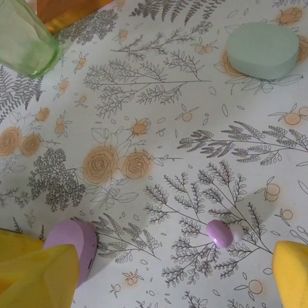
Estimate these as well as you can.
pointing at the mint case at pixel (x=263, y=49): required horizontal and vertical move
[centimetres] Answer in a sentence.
The gripper is lined up with the mint case at pixel (x=263, y=49) once it moves 7.4 cm right and 6.4 cm up.
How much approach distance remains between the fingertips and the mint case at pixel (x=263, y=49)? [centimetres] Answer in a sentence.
Along where the gripper points, the separation between its tips and the mint case at pixel (x=263, y=49) is 15.6 cm.
